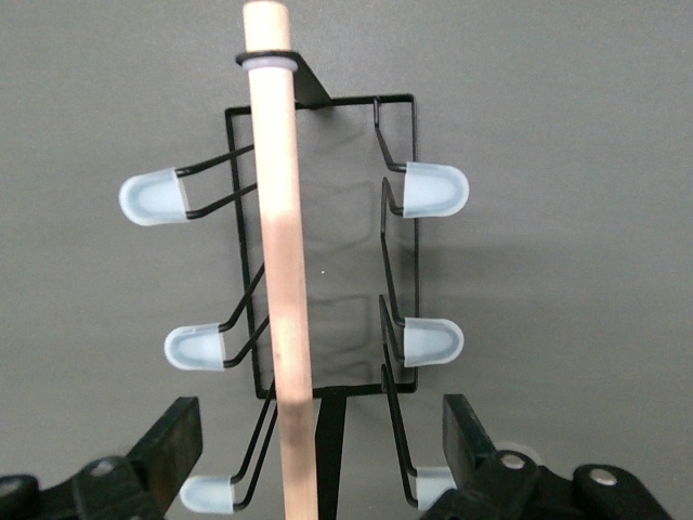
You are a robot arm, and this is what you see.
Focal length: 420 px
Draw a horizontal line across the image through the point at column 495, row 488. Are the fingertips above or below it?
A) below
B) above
B
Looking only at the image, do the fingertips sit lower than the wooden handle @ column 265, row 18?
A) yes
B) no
A
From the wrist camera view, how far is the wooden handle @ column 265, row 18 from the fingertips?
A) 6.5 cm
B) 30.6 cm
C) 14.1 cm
C
